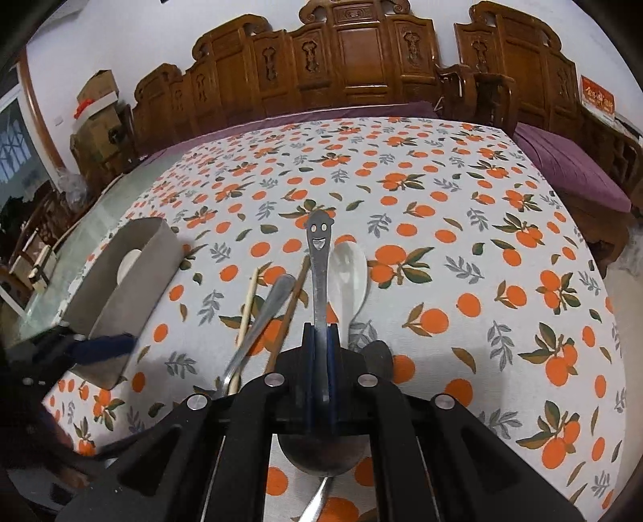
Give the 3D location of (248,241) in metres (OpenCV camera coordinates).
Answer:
(-0.078, -0.032, 0.263)

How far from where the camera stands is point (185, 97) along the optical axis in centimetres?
111.8

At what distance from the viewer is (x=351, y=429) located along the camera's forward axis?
0.064m

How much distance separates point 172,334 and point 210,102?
149.2 centimetres

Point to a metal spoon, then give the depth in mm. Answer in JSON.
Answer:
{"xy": [318, 257], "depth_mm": 154}

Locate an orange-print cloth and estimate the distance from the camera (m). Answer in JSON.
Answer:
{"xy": [462, 249], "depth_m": 0.201}

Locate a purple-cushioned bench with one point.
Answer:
(571, 169)

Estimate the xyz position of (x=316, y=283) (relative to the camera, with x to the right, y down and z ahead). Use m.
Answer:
(-0.002, 0.007, 0.143)

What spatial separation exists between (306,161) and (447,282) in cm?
29.0

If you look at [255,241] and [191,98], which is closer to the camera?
[255,241]

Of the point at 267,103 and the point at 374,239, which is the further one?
the point at 267,103

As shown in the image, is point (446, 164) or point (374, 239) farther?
point (446, 164)

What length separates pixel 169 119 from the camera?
1237 millimetres

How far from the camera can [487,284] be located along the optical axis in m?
0.173

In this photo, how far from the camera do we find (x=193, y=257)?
0.269 meters

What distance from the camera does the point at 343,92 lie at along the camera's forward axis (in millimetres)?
932

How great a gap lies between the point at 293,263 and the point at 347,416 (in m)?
0.175

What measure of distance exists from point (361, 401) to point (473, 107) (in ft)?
2.177

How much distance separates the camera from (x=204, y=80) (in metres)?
1.028

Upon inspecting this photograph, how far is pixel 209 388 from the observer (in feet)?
0.535
